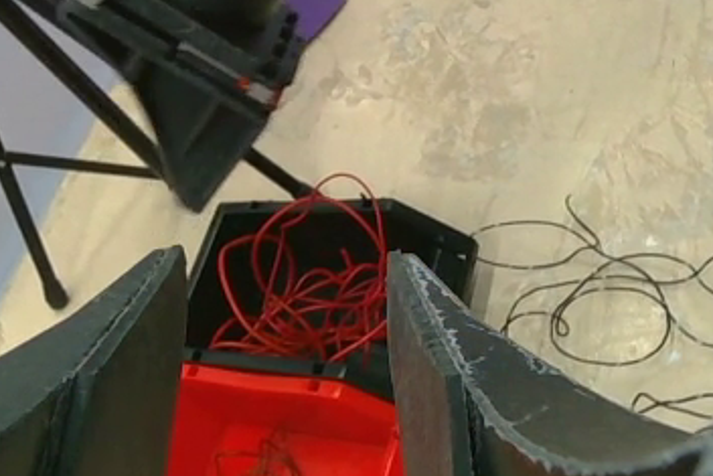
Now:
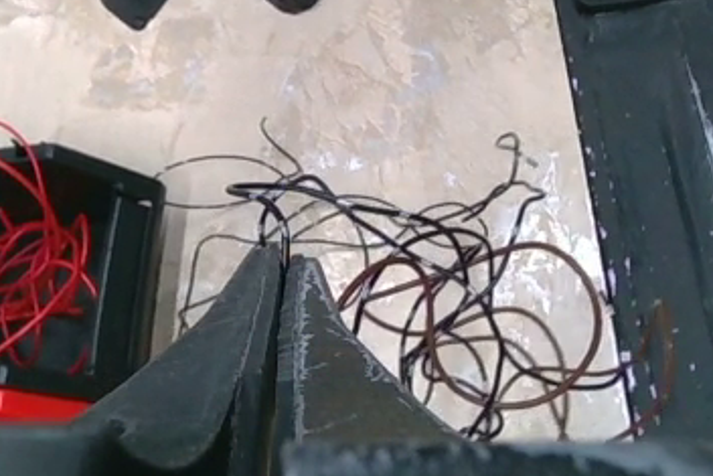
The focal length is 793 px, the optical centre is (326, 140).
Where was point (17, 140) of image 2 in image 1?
[365, 193]
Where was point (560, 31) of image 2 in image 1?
out of view
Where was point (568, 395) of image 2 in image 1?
out of view
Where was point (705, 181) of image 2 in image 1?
out of view
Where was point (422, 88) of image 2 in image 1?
out of view
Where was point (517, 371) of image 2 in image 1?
out of view
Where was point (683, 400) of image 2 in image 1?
out of view
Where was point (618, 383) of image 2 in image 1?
out of view
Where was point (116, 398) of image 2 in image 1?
on the gripper
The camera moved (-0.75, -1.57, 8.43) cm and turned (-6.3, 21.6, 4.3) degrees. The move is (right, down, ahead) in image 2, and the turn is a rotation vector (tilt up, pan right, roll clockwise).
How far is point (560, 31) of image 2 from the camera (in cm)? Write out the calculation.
Same point in image 1: out of view, so can't triangulate
Depth by eye ≈ 46.1 cm
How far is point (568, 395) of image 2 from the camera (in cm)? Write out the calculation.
Same point in image 1: out of view, so can't triangulate
Depth by eye ≈ 36.3 cm
